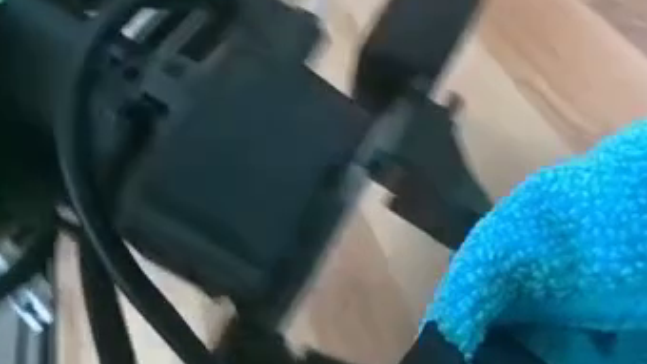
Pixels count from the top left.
Find the depth of the point at (402, 281). (in inches) -> The point at (402, 281) sits about 10.0 inches away.
Quick check: how far is the point at (402, 281) from the point at (583, 277) (inches)? -> 6.1 inches or so.
Relative to the camera, is the point at (352, 237) nearer than the point at (250, 50)? True or false? -> false
In this picture, how far from the camera is the point at (19, 164) (inches)? -> It's roughly 6.7 inches from the lens.
Depth check: which is nearer the camera, the point at (436, 323) or the point at (292, 61)? -> The point at (436, 323) is closer to the camera.
How far does the camera sit from the point at (583, 277) (inches)? -> Maybe 4.0 inches.
Now find how far the point at (19, 164) is from the point at (352, 237). (in inches) -> About 5.9 inches, straight-line.
